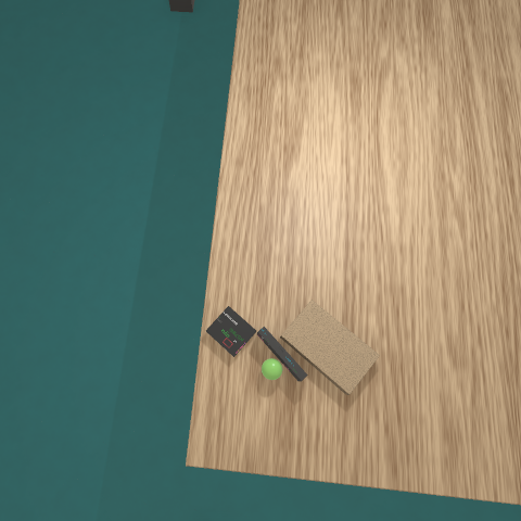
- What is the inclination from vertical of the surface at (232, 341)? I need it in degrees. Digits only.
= 90
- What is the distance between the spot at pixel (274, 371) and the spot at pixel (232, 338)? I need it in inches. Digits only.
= 4
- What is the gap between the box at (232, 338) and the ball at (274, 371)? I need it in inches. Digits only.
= 2
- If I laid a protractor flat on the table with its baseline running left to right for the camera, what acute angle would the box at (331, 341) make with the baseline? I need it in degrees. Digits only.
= 40
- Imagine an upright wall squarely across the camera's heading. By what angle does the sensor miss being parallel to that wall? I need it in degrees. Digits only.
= 72
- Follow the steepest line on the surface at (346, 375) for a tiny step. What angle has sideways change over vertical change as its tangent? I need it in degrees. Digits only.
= 90
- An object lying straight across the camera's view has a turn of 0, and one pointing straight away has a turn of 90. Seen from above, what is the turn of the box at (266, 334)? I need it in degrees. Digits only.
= 48
